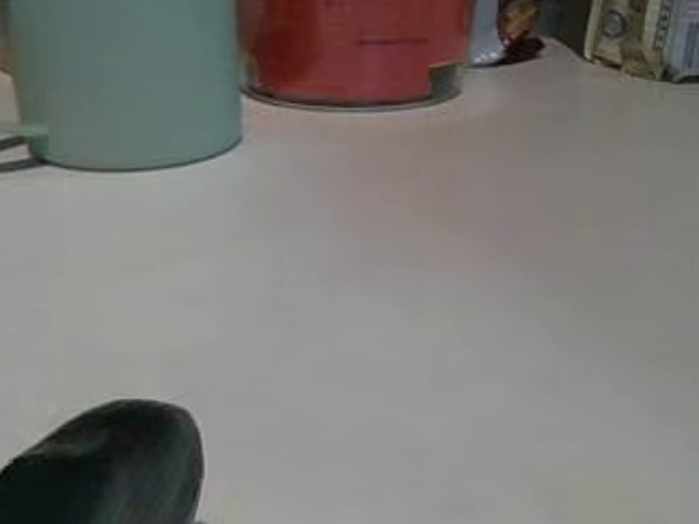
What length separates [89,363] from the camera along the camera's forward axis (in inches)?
7.51

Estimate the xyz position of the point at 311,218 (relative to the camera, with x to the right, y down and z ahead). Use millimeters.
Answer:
(-11, -12, 273)

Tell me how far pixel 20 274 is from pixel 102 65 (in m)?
0.093

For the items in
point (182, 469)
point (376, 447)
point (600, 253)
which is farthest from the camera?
point (600, 253)

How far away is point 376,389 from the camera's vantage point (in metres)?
0.180

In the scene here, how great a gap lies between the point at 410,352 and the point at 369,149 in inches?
6.20

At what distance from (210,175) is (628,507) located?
20.5 centimetres

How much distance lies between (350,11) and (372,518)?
27.1 cm

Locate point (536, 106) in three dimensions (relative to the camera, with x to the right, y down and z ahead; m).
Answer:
(0.084, -0.068, 0.400)

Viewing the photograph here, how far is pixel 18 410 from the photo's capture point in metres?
0.175

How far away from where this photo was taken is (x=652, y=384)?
179 millimetres

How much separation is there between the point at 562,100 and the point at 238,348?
266 millimetres

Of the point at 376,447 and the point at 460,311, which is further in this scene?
the point at 460,311

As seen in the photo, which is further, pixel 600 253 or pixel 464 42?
pixel 464 42

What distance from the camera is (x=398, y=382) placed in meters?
0.182

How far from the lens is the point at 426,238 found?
0.841ft

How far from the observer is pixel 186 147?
12.59 inches

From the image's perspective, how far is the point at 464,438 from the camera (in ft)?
0.534

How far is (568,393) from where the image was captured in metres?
0.177

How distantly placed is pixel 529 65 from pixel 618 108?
0.096 m

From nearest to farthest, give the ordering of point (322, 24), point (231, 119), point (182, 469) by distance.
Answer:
1. point (182, 469)
2. point (231, 119)
3. point (322, 24)

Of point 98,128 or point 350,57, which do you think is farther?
point 350,57

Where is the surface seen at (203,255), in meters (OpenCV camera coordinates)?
(-0.039, -0.001, 0.246)
